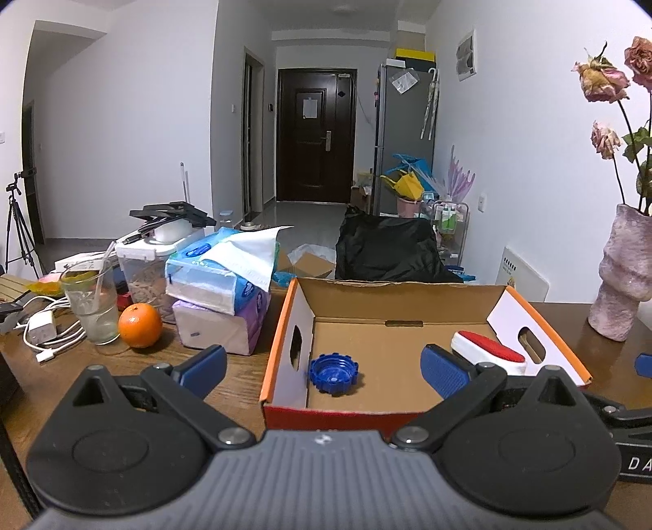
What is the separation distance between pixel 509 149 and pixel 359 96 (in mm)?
3297

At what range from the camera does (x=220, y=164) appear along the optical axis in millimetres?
2561

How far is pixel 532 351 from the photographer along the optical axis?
318 millimetres

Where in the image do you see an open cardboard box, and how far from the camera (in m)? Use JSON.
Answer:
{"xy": [391, 294], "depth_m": 0.415}

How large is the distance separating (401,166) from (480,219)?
1008 millimetres

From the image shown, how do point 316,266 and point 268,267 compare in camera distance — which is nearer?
point 268,267

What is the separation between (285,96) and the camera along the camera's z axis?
3.949 metres

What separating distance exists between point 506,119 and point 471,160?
1.683ft

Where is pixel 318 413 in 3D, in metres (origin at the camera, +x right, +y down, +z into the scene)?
(-0.004, 0.102, 0.204)

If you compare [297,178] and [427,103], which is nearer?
[427,103]

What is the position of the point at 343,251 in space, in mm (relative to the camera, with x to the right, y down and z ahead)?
(84, -92, 1345)

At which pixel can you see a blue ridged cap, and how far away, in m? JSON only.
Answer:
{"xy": [334, 373], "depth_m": 0.314}

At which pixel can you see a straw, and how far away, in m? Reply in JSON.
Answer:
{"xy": [101, 277], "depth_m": 0.331}

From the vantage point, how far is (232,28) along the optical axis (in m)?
2.135

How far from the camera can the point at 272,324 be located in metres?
0.424

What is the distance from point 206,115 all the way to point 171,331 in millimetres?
2378

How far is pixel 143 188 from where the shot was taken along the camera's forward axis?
7.918ft

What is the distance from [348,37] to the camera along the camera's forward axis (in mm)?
3324

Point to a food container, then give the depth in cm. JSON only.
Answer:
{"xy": [143, 265], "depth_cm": 36.6}

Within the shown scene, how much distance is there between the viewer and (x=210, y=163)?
2.345 m

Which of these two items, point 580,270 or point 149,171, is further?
point 149,171
